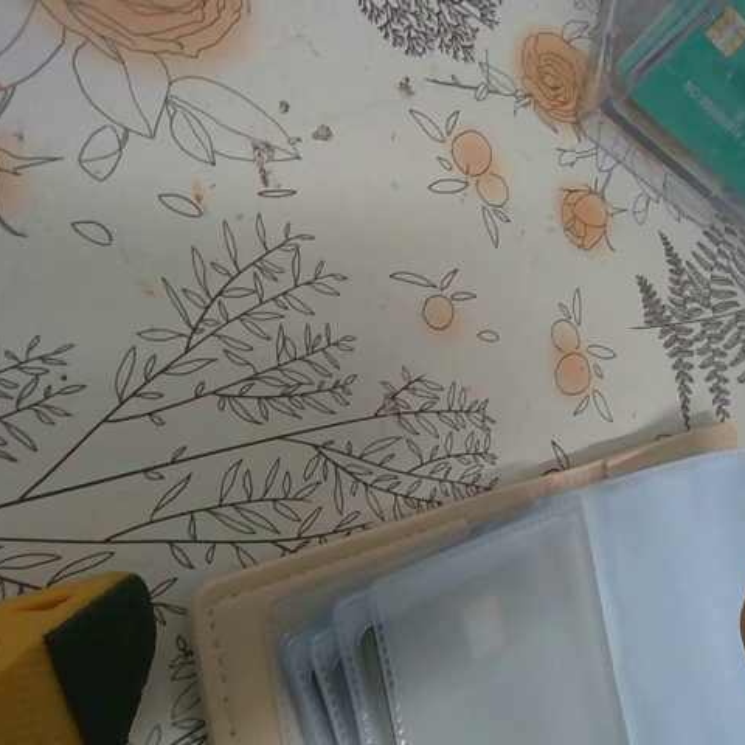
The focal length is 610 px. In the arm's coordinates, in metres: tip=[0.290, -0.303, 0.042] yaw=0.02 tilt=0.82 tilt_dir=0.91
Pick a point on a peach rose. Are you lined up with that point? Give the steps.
Peach rose: pixel (176, 27)
Spot straight below the gripper: (382, 581)
Offset right in the image ≈ -0.039 m
Offset up in the image ≈ 0.103 m
Image right, in the arm's axes = (cos(yaw), sin(yaw)) = (cos(0.02), sin(0.02)) = (1.000, 0.020)
Image up, in the arm's axes = (-sin(yaw), cos(yaw)) = (-0.020, 1.000)
Move = offset right × image right + offset up × image up = -0.039 × (1.000, 0.020) + 0.103 × (-0.020, 1.000) = (-0.041, 0.102) m
Goal = tip + move = (0.290, -0.303) + (-0.041, 0.102) = (0.249, -0.201) m
Length of the move = √((-0.041)² + 0.102²) = 0.110 m
Lined up (within 0.02 m)? 0.110 ≥ 0.02, so no
